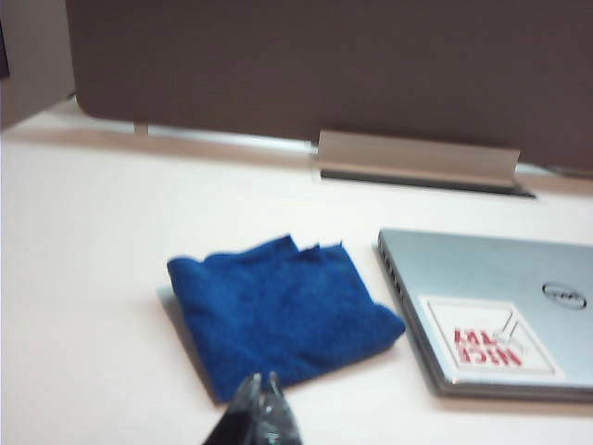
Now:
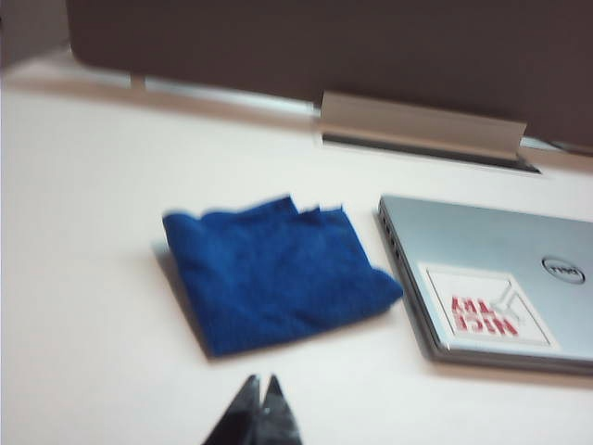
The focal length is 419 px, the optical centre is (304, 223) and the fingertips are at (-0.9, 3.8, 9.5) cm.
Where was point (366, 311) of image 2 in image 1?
[369, 348]
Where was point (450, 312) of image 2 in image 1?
[453, 345]
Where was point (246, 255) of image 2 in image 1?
[249, 296]
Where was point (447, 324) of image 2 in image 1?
[451, 358]
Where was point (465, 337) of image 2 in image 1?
[469, 370]
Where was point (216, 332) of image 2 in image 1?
[222, 377]
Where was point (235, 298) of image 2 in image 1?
[240, 341]
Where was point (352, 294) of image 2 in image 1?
[355, 331]
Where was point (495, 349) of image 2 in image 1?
[500, 380]
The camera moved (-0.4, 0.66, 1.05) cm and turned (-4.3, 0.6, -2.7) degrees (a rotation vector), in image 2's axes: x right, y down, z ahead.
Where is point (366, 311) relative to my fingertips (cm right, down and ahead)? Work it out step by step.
Same point in image 1: (369, 348)
Lens distortion: small
Without the rotation = (369, 348) rotated by (4.3, -0.6, 2.7) degrees = (358, 317)
Parallax in x = 358 - 366 = -8 px, too small to triangulate
Estimated depth ≈ 32.0 cm
Right of the camera = (x - centre x) * depth / focal length = (366 - 304) * 32.0 / 419 = 4.7 cm
Down from the camera = (y - centre y) * depth / focal length = (311 - 223) * 32.0 / 419 = 6.7 cm
Offset = (right, down, depth) - fingertips = (4.7, 6.7, 32.0) - (-0.9, 3.8, 9.5) = (5.6, 2.9, 22.5) cm
Between the fingers? no
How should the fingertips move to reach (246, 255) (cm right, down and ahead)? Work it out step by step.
Same point in image 1: (249, 296)
Lens distortion: small
Without the rotation = (249, 296) rotated by (4.3, -0.6, 2.7) degrees = (242, 261)
Parallax in y = 261 - 255 = 6 px, too small to triangulate
Estimated depth ≈ 35.6 cm
Right of the camera = (x - centre x) * depth / focal length = (246 - 304) * 35.6 / 419 = -4.9 cm
Down from the camera = (y - centre y) * depth / focal length = (255 - 223) * 35.6 / 419 = 2.7 cm
Offset = (right, down, depth) - fingertips = (-4.9, 2.7, 35.6) - (-0.9, 3.8, 9.5) = (-4.0, -1.1, 26.1) cm
Between the fingers? no
